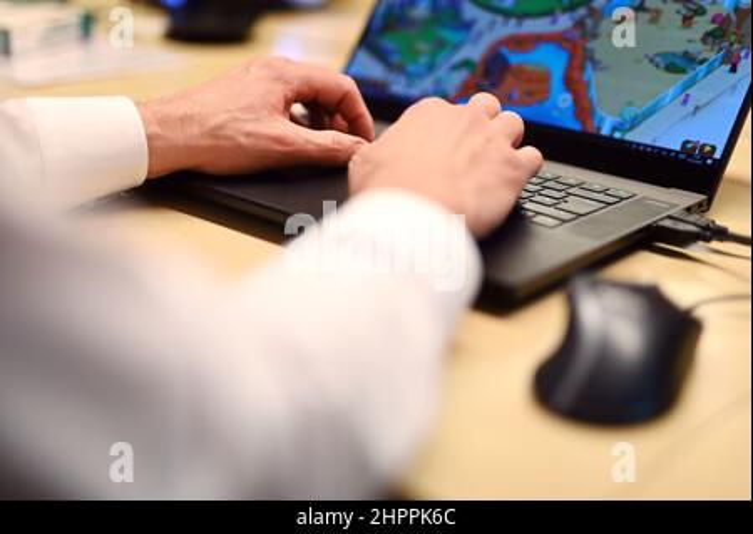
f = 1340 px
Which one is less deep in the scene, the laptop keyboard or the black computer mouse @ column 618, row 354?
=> The black computer mouse
